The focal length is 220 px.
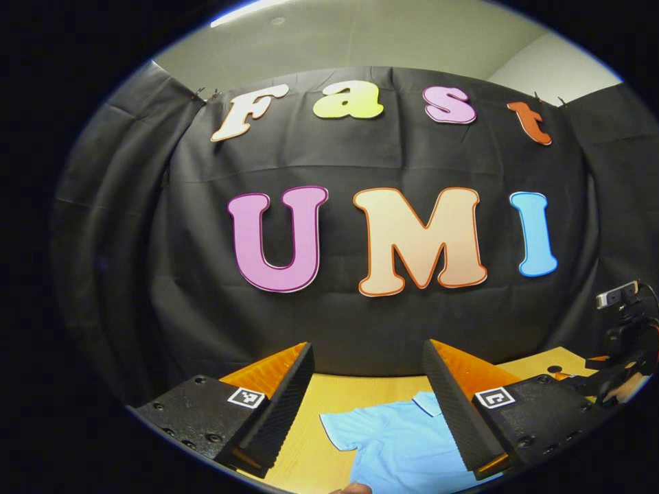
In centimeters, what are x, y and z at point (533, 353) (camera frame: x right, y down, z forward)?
(62.8, 39.9, 38.6)

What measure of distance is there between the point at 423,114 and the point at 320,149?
37.9 cm

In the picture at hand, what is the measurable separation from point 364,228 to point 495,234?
0.35 m

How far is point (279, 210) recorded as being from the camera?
59.9cm

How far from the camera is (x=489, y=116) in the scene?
1.594ft

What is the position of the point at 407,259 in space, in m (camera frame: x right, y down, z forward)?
(0.187, 0.035, 0.503)

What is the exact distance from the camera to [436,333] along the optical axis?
1.570 ft

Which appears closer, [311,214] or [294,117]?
[311,214]

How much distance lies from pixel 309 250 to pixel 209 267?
364 mm

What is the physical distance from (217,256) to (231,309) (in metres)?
0.19

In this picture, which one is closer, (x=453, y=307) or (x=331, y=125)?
(x=453, y=307)

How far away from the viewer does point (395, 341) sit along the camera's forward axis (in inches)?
19.97

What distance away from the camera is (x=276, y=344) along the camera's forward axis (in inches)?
23.56

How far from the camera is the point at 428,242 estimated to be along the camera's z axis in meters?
0.49

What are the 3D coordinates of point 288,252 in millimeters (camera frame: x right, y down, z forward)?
(-111, 15, 586)

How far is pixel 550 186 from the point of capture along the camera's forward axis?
39.0 cm

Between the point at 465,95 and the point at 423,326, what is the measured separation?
3.126 feet

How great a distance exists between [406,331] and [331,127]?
2.386 ft

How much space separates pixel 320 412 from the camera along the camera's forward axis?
0.39 meters

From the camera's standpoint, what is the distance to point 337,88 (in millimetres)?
649

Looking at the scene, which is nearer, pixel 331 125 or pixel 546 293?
pixel 546 293
